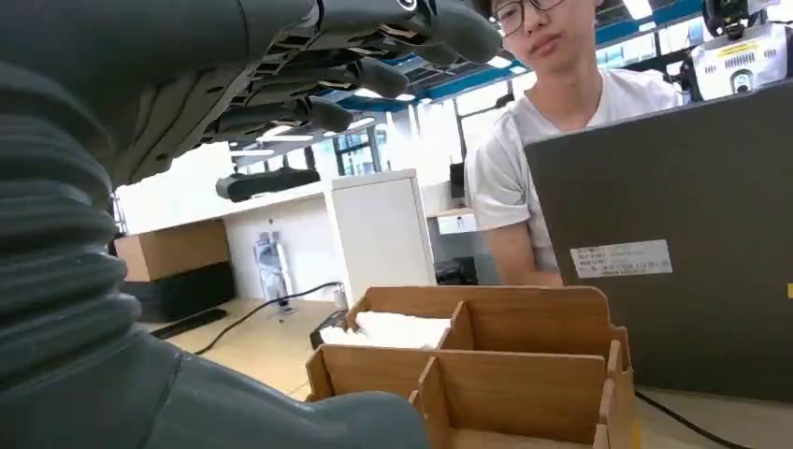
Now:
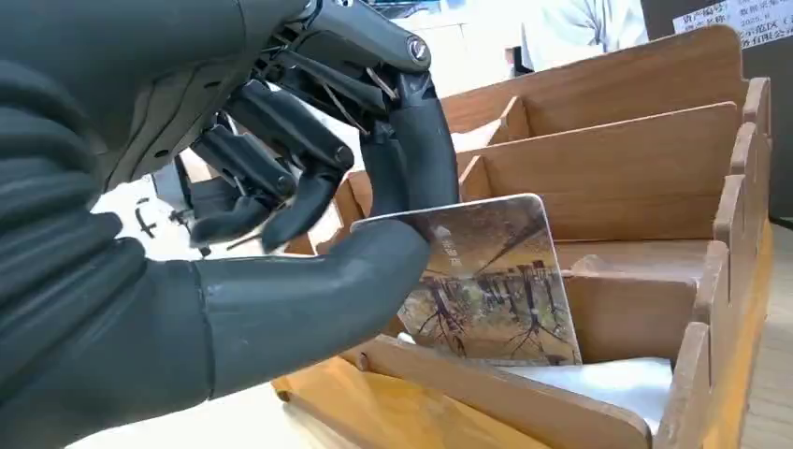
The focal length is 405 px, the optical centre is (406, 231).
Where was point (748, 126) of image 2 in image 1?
[609, 383]
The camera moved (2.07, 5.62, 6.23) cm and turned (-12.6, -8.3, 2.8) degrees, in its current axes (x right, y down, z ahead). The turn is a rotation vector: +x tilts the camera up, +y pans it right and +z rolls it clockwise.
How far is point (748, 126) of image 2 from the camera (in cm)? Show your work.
Match in image 1: (609, 383)
Lens distortion: small
Corrected for the turn = (609, 383) rotated by (12.6, 8.3, -2.8) degrees = (680, 285)
Disparity in y = 285 - 126 = 159 px
Pixels from centre = 285 - 231 = 54 px
Depth = (focal length * move down - pixels from centre * move ahead) / disparity = (405 * 5.62 - 54 * 6.23) / 159 = (2276.1 - 336.42) / 159 = 1939.68 / 159 = 12.2 cm
